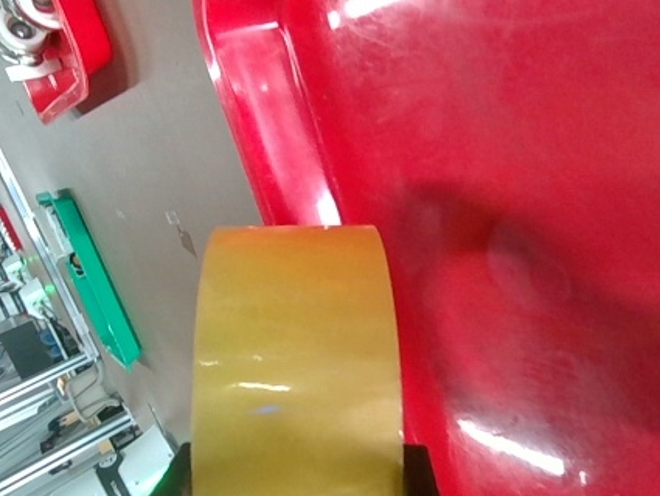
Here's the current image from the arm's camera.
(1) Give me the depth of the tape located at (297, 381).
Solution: About 0.141 m
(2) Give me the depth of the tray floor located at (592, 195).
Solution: About 0.161 m
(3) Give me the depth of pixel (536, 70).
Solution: About 0.160 m
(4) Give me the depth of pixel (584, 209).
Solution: About 0.165 m
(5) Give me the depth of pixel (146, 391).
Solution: About 1.249 m
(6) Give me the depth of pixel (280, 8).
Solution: About 0.245 m
